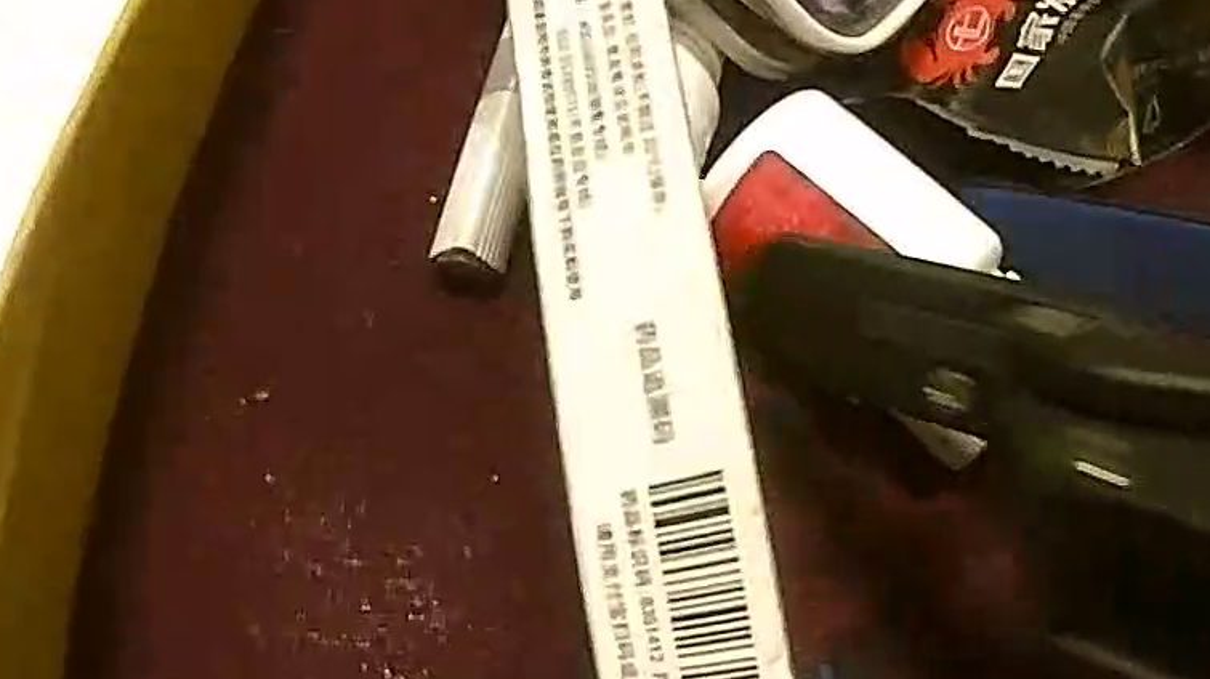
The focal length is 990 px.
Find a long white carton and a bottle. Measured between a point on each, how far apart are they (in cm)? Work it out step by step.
Long white carton: at (643, 372), depth ≈ 10.4 cm
Bottle: at (826, 181), depth ≈ 13.3 cm
Offset in the image plane ≈ 3.6 cm
Depth offset = 13.3 − 10.4 = 2.9 cm
Distance = √(offset in the image plane² + depth offset²) = √(3.6² + 2.9²) = 4.6 cm
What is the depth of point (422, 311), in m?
0.144
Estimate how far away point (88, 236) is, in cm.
10.8
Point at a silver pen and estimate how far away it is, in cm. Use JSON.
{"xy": [483, 146], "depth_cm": 14.9}
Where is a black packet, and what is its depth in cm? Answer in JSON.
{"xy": [1116, 52], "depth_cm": 16.3}
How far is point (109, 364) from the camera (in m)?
0.122
